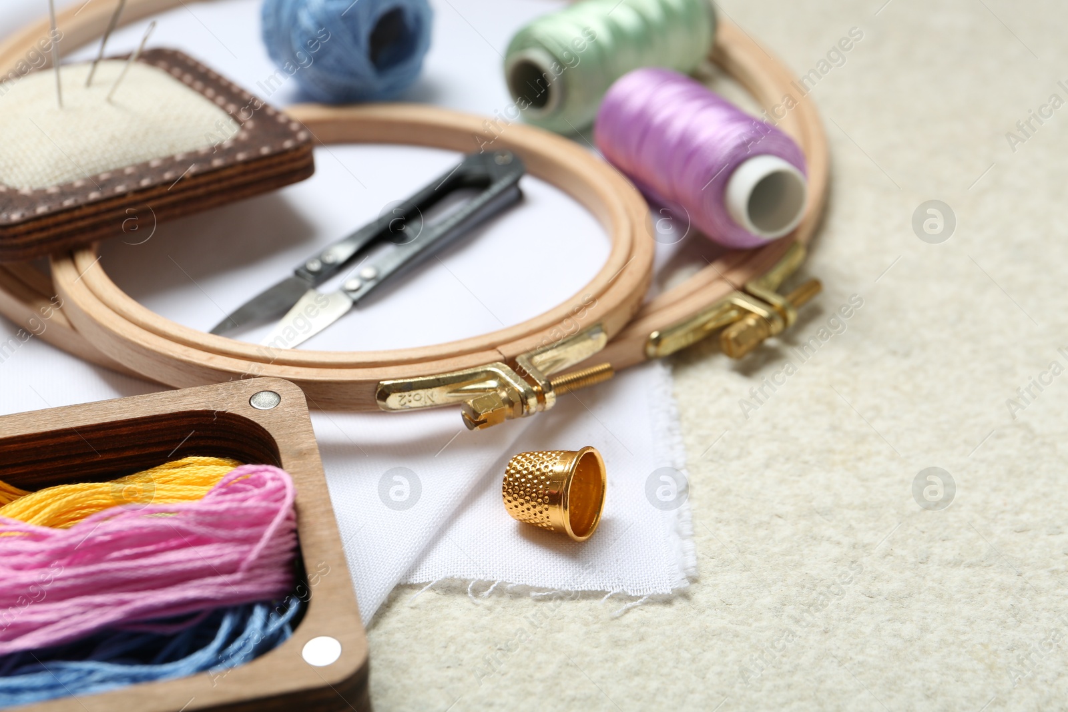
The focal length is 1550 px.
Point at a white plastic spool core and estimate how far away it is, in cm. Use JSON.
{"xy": [766, 197], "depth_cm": 37.1}
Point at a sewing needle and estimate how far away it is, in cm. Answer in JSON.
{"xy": [133, 59], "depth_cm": 37.5}
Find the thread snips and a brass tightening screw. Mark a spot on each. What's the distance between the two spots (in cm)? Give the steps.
Thread snips: at (380, 261), depth ~ 35.9 cm
Brass tightening screw: at (759, 325), depth ~ 35.1 cm
Gap across the image ~ 8.8 cm
Depth gap = 35.9 - 35.1 = 0.8 cm
Distance = sqrt(gap across the image**2 + depth gap**2) = sqrt(8.8**2 + 0.8**2) = 8.8 cm
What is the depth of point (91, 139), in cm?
34.8
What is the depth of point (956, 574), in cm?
31.1
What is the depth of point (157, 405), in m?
0.299
